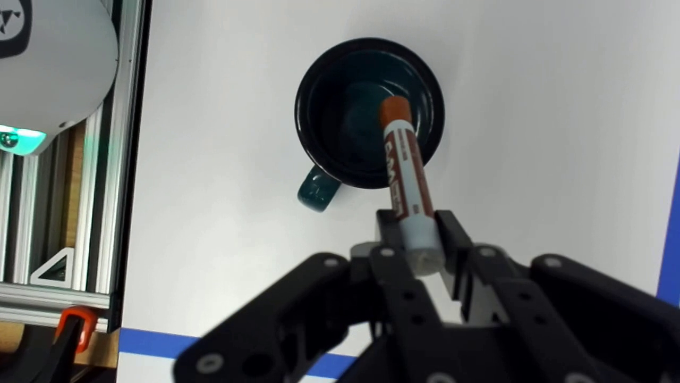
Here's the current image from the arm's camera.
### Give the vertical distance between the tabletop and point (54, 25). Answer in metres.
0.09 m.

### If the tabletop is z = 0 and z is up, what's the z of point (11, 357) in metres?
0.00 m.

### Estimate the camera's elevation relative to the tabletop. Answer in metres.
0.36 m.

